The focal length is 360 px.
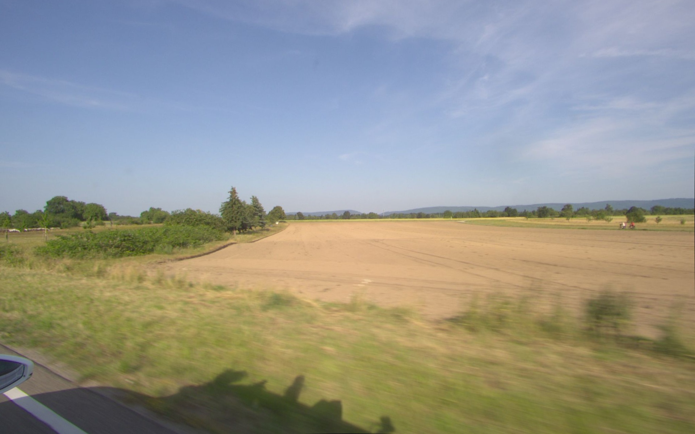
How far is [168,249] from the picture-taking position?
27741mm

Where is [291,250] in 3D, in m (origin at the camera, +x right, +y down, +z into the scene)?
(-5.02, 2.33, 31.52)

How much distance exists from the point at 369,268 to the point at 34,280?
12.4 meters

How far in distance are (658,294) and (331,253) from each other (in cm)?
2058

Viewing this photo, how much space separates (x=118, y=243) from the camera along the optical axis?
24149 millimetres

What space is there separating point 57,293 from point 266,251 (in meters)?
23.1

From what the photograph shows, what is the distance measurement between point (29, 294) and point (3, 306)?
4.36 ft

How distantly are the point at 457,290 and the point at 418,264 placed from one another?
792 centimetres

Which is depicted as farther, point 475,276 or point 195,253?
point 195,253

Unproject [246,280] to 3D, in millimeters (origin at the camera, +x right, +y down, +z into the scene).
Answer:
(-4059, 2188, 14252)

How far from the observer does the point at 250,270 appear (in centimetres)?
1797

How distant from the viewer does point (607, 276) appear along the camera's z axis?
13201 millimetres

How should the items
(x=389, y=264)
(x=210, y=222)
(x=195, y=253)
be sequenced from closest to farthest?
(x=389, y=264)
(x=195, y=253)
(x=210, y=222)

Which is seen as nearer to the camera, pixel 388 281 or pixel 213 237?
pixel 388 281

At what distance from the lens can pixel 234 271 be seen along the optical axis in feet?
57.8

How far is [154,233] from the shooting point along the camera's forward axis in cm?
3140

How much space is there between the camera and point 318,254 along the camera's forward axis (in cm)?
2729

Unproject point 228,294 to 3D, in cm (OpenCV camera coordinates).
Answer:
(-336, 191, 999)

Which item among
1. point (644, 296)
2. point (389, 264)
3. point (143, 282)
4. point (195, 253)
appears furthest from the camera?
point (195, 253)

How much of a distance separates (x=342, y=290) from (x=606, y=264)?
14.0 m

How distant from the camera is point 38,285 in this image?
9.87 meters

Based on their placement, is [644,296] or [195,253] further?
[195,253]

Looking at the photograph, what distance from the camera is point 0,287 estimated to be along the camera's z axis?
9.56m
